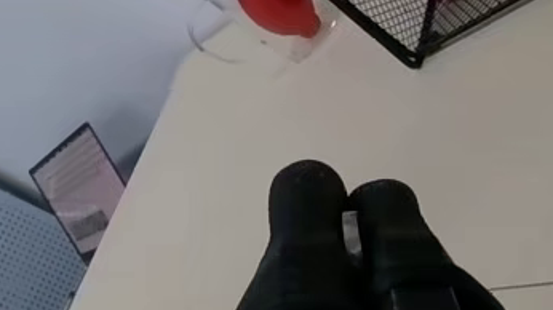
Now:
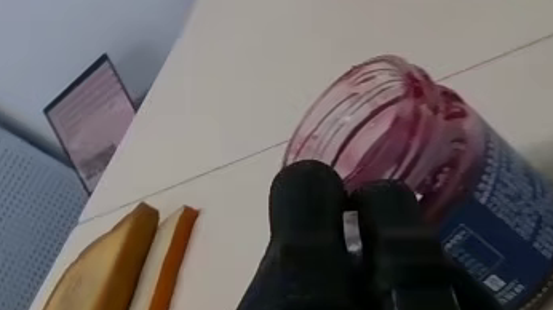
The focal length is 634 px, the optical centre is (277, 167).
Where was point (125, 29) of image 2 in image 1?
[106, 94]
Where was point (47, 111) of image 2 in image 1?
[32, 172]
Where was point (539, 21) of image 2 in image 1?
[548, 252]
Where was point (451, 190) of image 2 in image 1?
out of view
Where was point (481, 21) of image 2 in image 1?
[480, 222]
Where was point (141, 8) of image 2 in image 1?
[121, 75]
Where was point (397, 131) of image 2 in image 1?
out of view
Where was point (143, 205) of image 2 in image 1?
out of view
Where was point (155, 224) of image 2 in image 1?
out of view
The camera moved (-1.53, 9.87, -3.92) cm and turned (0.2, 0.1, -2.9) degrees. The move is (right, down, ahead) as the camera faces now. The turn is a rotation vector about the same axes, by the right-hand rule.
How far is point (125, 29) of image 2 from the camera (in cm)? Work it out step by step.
Match in image 1: (106, 94)
Lens distortion: small
Corrected for the turn = (106, 94) rotated by (-0.2, -0.1, 2.9) degrees = (109, 88)
Disparity in y = 88 - 29 = 59 px
Pixels from centre = 88 - 167 = -79 px
Depth = (focal length * move down - pixels from centre * move ahead) / disparity = (634 * 9.87 - (-79) * (-3.92)) / 59 = (6257.58 - 309.68) / 59 = 5947.9 / 59 = 100.8 cm
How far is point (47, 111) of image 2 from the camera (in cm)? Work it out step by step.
Match in image 1: (32, 172)
Lens distortion: small
Corrected for the turn = (32, 172) rotated by (-0.2, -0.1, 2.9) degrees = (31, 162)
Disparity in y = 162 - 111 = 51 px
Pixels from centre = 162 - 167 = -5 px
Depth = (focal length * move down - pixels from centre * move ahead) / disparity = (634 * 9.87 - (-5) * (-3.92)) / 51 = (6257.58 - 19.6) / 51 = 6237.98 / 51 = 122.3 cm
